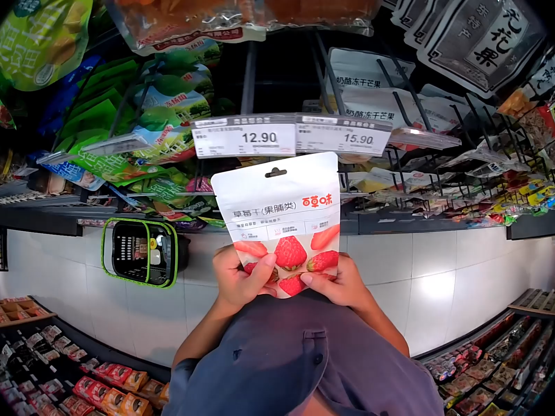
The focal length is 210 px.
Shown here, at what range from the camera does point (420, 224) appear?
47.36 inches

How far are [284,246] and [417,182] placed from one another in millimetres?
615

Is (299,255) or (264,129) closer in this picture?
(264,129)

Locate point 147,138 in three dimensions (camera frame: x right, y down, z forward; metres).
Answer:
(-0.206, -0.112, 0.280)

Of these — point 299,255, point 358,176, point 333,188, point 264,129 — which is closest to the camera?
point 264,129

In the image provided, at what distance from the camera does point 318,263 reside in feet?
0.92

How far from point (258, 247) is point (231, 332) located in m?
0.13

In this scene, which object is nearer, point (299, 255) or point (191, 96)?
point (299, 255)

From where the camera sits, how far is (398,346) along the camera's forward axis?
311 mm

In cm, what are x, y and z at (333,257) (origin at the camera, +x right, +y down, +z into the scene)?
(7.7, 6.9, 28.4)

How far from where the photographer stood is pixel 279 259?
0.864 feet

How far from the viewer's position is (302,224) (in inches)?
9.60

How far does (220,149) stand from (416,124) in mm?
386

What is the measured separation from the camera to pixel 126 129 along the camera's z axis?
0.24m

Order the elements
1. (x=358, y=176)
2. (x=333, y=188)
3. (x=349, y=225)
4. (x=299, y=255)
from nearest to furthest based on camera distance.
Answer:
(x=333, y=188)
(x=299, y=255)
(x=358, y=176)
(x=349, y=225)

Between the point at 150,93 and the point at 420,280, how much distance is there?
1993 mm

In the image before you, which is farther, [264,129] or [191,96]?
[191,96]

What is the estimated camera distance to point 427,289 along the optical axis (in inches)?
55.17

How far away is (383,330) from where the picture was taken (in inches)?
12.29

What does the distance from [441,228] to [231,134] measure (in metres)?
1.69

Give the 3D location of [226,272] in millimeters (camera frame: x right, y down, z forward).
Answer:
(-66, 84, 266)

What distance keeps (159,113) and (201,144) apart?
13.8 centimetres

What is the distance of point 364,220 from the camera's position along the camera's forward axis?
130.6cm
